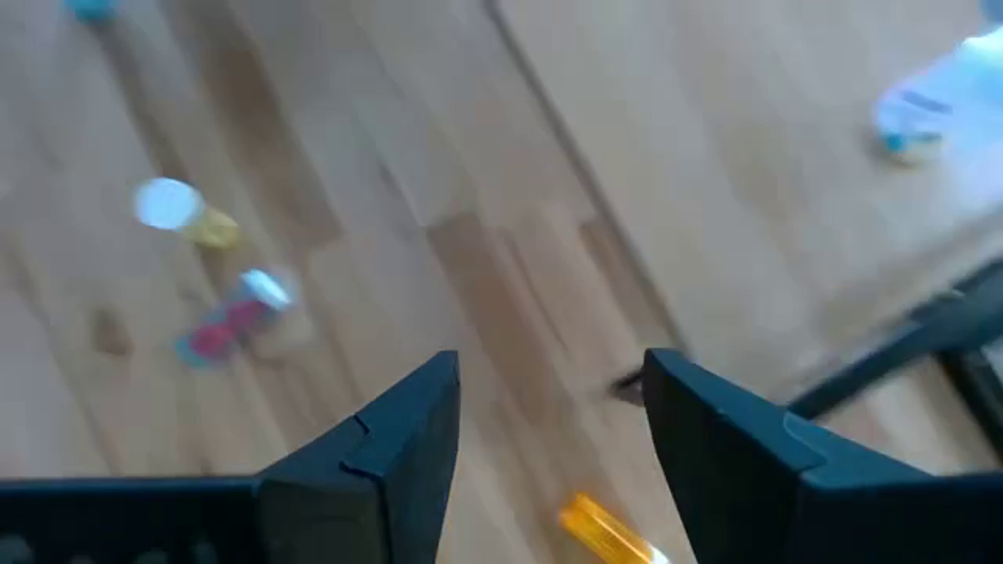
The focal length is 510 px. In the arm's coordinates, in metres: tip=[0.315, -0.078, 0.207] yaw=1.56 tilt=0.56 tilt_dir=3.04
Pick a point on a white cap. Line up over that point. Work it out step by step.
White cap: at (168, 202)
Where the gripper would land: (508, 379)
Gap right in the image ≈ -0.179 m
Gap up in the image ≈ 0.087 m
Image right, in the arm's axes = (cos(yaw), sin(yaw)) = (cos(1.56), sin(1.56)) = (0.011, 1.000)
Image up, in the arm's axes = (-sin(yaw), cos(yaw)) = (-1.000, 0.011)
Move = gap right · image right + gap up · image up = -0.179 · (0.011, 1.000) + 0.087 · (-1.000, 0.011) = (-0.089, -0.178) m
New position = tip + move = (0.315, -0.078) + (-0.089, -0.178) = (0.226, -0.256) m
Length of the move = √((-0.089)² + (-0.178)²) = 0.199 m
Lined up before the move (within 0.02 m)? 0.199 ≥ 0.02, so no
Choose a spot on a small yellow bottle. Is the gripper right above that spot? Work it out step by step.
Small yellow bottle: at (586, 516)
Where the gripper would land: (508, 379)
Gap right in the image ≈ 0.050 m
Gap up in the image ≈ -0.084 m
Image right, in the arm's axes = (cos(yaw), sin(yaw)) = (cos(1.56), sin(1.56)) = (0.011, 1.000)
Image up, in the arm's axes = (-sin(yaw), cos(yaw)) = (-1.000, 0.011)
Move = gap right · image right + gap up · image up = 0.050 · (0.011, 1.000) + (-0.084) · (-1.000, 0.011) = (0.085, 0.049) m
New position = tip + move = (0.315, -0.078) + (0.085, 0.049) = (0.400, -0.029) m
Length of the move = √(0.085² + 0.049²) = 0.098 m
Lined up (within 0.02 m)? 0.098 ≥ 0.02, so no
